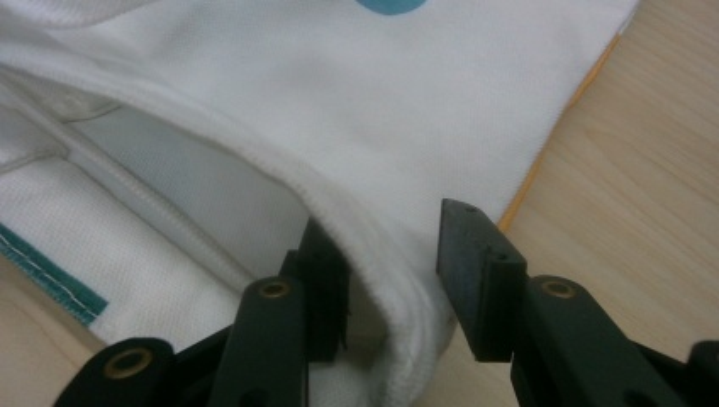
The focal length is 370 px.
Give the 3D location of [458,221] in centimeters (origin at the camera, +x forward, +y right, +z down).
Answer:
(8.6, 2.3, 0.4)

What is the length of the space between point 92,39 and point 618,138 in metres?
0.22

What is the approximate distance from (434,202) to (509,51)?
0.300 feet

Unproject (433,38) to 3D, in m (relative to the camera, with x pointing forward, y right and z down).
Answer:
(0.167, 0.034, -0.075)

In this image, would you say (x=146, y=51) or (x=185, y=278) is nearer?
(x=185, y=278)

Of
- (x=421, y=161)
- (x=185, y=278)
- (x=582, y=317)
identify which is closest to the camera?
(x=582, y=317)

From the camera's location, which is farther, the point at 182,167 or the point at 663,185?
the point at 663,185

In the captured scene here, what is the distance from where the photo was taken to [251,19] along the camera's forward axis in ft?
0.51

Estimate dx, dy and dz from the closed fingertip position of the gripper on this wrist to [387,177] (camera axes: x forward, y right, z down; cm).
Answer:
(1.6, 0.1, -1.6)

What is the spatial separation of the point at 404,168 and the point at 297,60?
2.52 inches

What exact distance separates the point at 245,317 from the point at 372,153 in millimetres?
85

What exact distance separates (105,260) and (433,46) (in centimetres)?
14.8

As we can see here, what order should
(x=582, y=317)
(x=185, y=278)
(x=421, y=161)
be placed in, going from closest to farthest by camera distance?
(x=582, y=317)
(x=185, y=278)
(x=421, y=161)

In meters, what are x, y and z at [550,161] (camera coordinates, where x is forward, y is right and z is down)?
(0.157, 0.082, -0.018)

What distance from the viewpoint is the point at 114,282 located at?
0.09 m

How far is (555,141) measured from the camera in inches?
6.34

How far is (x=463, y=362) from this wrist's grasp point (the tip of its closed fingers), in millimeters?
57

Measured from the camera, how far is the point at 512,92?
0.16m

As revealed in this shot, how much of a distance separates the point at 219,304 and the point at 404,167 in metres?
0.07

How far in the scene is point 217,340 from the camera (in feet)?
0.21

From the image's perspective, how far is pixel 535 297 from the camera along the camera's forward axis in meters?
0.07

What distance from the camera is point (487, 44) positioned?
168 mm

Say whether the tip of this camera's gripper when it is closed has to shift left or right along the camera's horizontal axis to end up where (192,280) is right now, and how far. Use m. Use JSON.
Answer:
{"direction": "left", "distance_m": 0.053}

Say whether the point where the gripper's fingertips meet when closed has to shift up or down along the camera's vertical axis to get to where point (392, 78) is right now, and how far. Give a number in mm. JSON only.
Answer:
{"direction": "up", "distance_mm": 59}

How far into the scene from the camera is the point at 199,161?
117 millimetres

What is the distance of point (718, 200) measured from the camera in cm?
16.5

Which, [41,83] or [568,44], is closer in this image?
[41,83]
